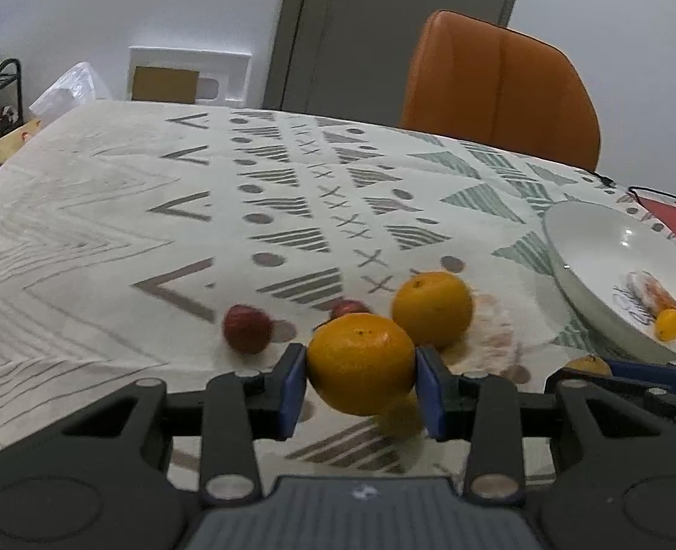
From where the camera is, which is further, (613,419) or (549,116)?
(549,116)

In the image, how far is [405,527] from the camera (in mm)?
52

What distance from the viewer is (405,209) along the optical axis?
338mm

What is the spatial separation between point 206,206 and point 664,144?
1.143 metres

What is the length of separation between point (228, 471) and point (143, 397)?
4.0 cm

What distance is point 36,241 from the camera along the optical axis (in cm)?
22.4

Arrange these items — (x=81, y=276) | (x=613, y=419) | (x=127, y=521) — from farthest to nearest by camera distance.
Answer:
(x=81, y=276) > (x=613, y=419) > (x=127, y=521)

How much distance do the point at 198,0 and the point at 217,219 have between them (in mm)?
1438

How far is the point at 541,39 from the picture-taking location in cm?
134.6

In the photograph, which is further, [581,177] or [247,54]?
[247,54]

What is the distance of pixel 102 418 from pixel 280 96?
5.456 ft

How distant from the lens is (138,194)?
0.288m

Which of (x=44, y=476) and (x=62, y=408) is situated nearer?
(x=44, y=476)

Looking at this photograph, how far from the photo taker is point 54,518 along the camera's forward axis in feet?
0.158

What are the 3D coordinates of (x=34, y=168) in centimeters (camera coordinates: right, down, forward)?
(-23.8, -7.8, 28.7)

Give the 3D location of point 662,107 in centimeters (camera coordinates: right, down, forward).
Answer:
(84.2, -42.4, 89.0)

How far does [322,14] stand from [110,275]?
1519 mm

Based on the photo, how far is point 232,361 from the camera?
0.200 m

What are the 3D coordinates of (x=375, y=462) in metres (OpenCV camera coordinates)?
(0.015, 0.077, 0.174)

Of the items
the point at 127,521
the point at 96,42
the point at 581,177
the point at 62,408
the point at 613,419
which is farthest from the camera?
the point at 96,42

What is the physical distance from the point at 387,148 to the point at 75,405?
0.374 m

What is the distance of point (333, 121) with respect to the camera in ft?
1.589

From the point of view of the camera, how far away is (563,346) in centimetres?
25.0
